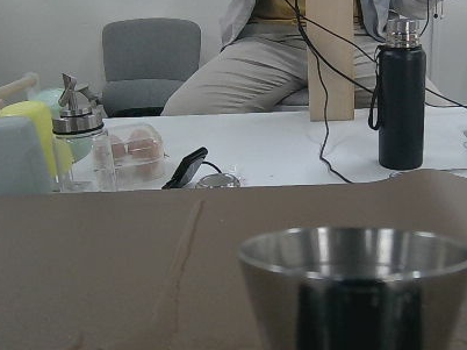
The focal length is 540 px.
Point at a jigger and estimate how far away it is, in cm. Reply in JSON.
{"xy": [356, 305], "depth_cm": 19.3}
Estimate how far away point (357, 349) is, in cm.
19.6
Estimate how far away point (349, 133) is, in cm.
104.0
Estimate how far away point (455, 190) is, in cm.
49.3
